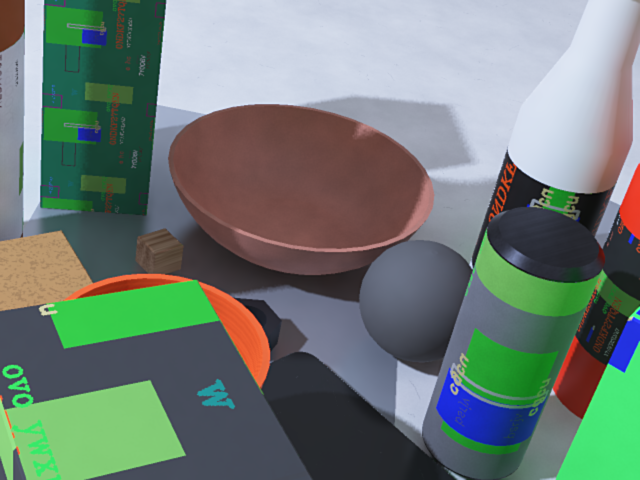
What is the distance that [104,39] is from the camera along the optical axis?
566 mm

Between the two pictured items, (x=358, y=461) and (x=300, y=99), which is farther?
(x=300, y=99)

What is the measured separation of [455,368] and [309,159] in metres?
0.249

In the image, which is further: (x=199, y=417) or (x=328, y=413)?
(x=328, y=413)

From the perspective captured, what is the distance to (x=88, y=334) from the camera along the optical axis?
0.296 m

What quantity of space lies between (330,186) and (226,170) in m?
0.071

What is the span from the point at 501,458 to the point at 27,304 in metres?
0.235

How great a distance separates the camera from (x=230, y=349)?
0.301m

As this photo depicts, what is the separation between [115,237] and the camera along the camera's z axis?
617 millimetres

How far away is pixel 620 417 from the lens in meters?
0.362

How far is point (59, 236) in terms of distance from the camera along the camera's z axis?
51.0 centimetres

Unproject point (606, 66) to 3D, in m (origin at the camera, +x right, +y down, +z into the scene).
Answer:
(0.139, -0.084, 0.499)

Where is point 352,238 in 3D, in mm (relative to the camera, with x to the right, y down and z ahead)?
(21, -1, 651)

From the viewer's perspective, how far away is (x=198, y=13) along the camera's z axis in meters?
0.896

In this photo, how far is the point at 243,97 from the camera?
787mm

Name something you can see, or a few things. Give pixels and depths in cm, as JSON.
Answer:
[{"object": "block", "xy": [159, 252], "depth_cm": 58.2}, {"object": "bowl", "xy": [299, 187], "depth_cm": 68.5}]

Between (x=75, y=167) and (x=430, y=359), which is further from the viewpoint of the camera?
(x=75, y=167)

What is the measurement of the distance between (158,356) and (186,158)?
355mm
